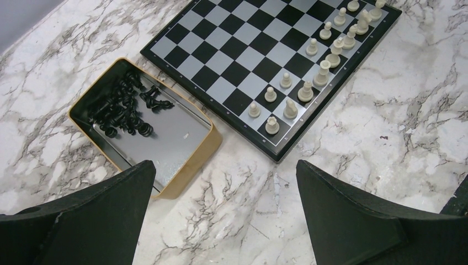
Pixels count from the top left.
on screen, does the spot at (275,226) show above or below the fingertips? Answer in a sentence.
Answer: The spot at (275,226) appears below the fingertips in the 2D image.
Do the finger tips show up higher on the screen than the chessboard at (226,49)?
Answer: No.
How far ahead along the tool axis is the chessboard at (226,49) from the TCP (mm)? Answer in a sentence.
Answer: Looking down the gripper's axis, the fingertips are behind the chessboard at (226,49) by 249 mm.
